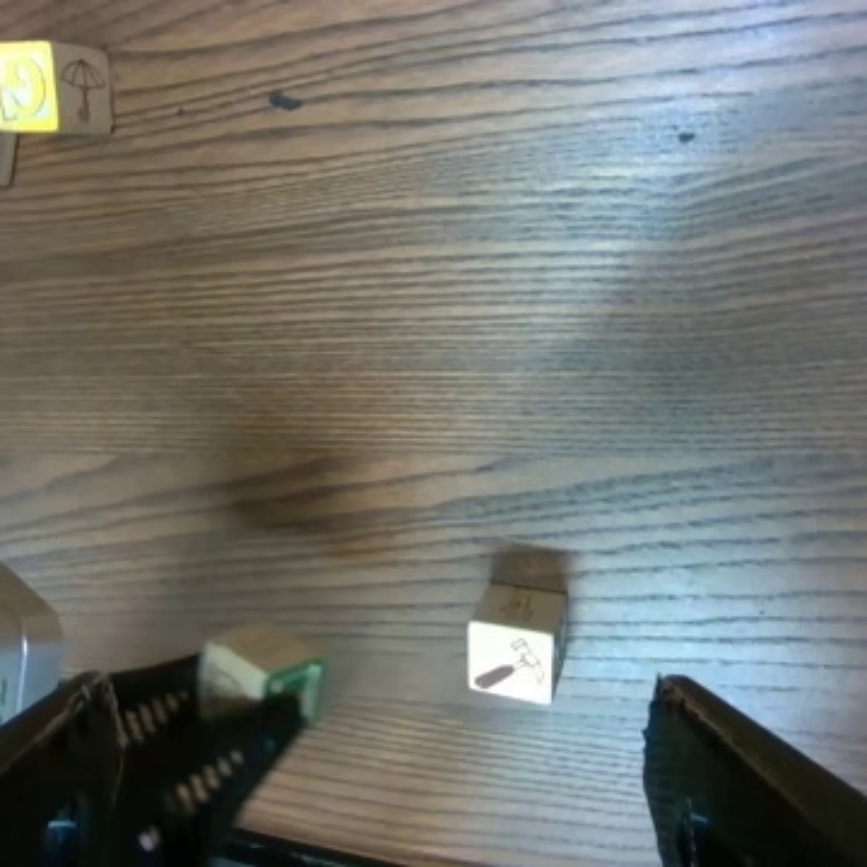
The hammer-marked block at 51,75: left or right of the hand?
left
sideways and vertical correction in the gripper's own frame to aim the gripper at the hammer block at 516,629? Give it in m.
0.047 m right, 0.104 m down
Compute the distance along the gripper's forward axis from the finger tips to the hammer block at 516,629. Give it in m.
0.146 m
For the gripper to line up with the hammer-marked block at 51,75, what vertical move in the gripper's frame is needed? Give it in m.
0.071 m up
